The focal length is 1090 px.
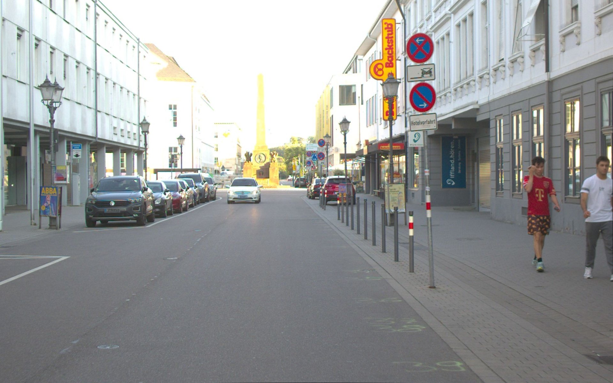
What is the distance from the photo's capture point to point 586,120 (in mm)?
25786

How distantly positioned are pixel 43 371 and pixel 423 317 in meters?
4.75

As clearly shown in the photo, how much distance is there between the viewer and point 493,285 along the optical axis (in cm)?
1560

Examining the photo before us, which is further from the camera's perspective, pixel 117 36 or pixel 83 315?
pixel 117 36

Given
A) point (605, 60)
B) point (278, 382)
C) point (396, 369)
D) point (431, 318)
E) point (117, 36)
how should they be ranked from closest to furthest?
1. point (278, 382)
2. point (396, 369)
3. point (431, 318)
4. point (605, 60)
5. point (117, 36)

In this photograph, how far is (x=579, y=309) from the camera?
12678mm

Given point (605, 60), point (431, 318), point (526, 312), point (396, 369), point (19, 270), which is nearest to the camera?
point (396, 369)

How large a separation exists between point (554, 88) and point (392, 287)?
14.7m

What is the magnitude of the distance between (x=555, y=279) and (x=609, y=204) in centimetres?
139

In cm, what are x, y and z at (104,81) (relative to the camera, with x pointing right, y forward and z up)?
(-1121, 6120, 590)

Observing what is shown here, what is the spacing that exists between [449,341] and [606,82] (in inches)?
584

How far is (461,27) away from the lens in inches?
1712

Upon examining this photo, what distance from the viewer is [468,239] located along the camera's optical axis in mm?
25642

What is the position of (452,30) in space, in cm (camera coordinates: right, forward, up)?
(619, 4558, 649)

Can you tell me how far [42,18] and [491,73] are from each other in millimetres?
20098

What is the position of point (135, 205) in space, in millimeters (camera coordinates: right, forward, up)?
(-5118, 33154, -537)

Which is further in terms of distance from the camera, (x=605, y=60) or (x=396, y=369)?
(x=605, y=60)

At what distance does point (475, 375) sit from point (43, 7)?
40.7 m

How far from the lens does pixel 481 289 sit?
592 inches

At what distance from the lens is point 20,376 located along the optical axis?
27.1 ft

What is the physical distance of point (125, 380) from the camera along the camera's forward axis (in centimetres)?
817

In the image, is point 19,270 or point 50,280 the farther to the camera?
point 19,270

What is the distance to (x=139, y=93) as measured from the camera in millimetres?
76531
